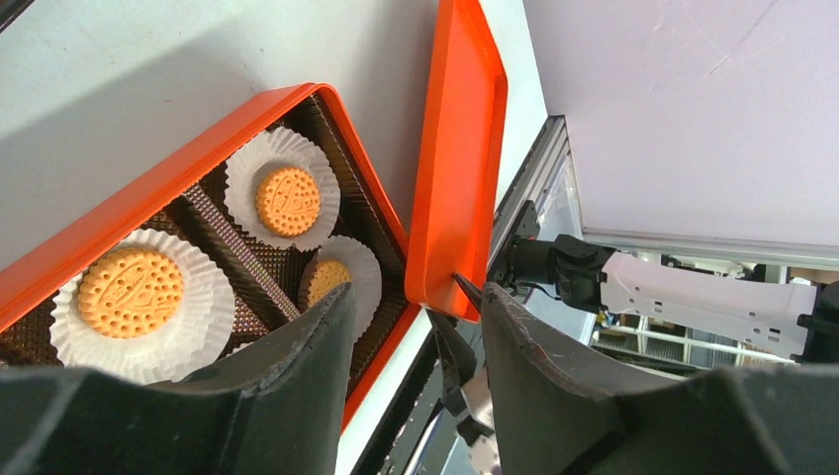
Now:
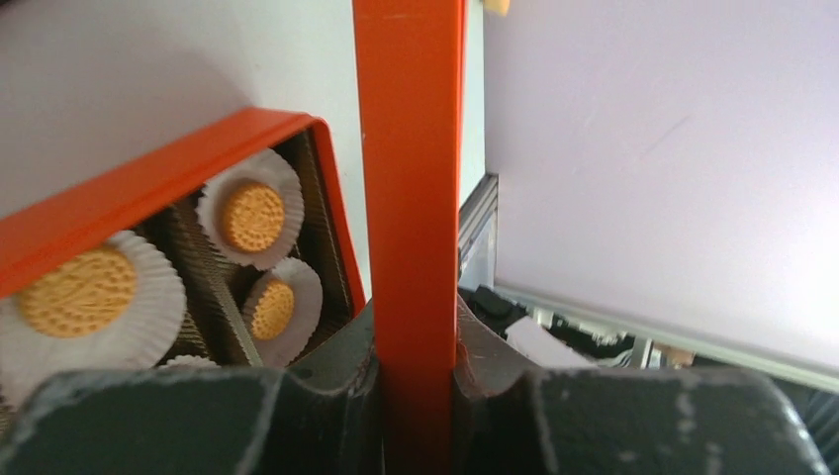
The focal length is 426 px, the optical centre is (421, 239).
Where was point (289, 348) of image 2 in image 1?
[356, 325]
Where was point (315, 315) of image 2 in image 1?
[376, 289]
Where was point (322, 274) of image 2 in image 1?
[374, 248]
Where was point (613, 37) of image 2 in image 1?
out of view
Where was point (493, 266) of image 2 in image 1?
[578, 215]
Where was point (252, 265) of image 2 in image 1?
[294, 247]
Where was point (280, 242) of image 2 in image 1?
[321, 222]
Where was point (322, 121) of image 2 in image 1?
[328, 86]
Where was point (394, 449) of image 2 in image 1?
moved
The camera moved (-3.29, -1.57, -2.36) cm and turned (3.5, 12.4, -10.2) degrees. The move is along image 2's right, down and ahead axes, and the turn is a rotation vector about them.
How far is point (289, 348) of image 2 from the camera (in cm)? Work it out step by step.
In image 1: (356, 325)
Lens distortion: small
Without the rotation = (356, 325) rotated by (-3.5, -12.4, 10.2) degrees = (237, 336)
Shift in x = 237 - 289 = -52 px
Pixels from centre = 237 - 421 = -184 px
Depth = (focal length * move right - pixels from centre * move ahead) / shift = (426 * (-3.29) - (-184) * (-2.36)) / (-52) = (-1401.54 - 434.24) / (-52) = -1835.78 / (-52) = 35.3 cm
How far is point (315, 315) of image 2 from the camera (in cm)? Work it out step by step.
In image 1: (376, 289)
Lens distortion: small
Without the rotation = (376, 289) rotated by (-3.5, -12.4, 10.2) degrees = (267, 301)
Shift in x = 267 - 315 = -48 px
Pixels from centre = 267 - 421 = -154 px
Depth = (focal length * move right - pixels from centre * move ahead) / shift = (426 * (-3.29) - (-154) * (-2.36)) / (-48) = (-1401.54 - 363.44) / (-48) = -1764.98 / (-48) = 36.8 cm
